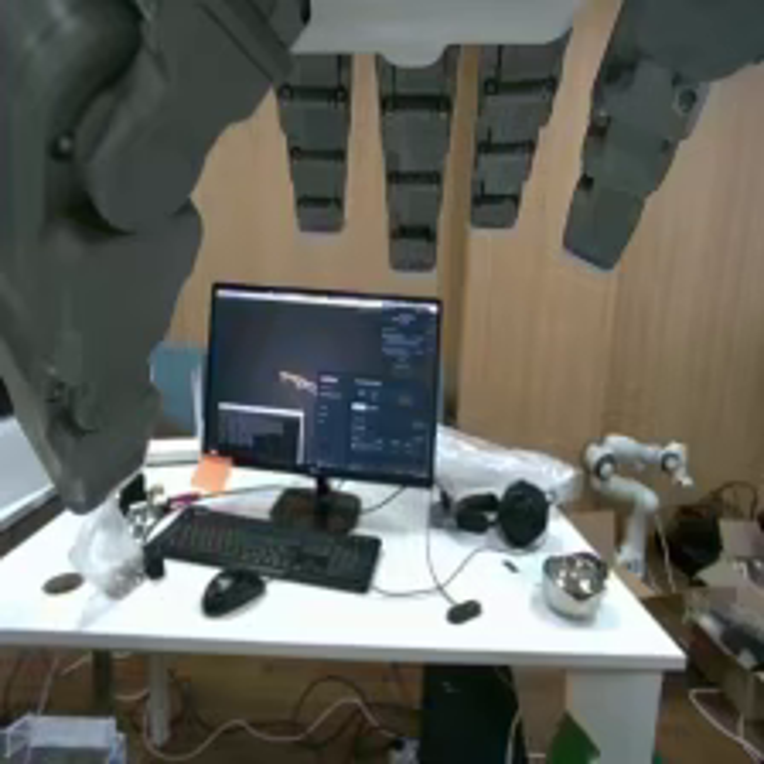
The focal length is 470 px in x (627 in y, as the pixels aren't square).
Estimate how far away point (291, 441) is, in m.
1.093
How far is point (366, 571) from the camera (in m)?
0.890
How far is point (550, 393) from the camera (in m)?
2.629
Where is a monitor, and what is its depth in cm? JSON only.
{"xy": [325, 383], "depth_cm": 109.0}
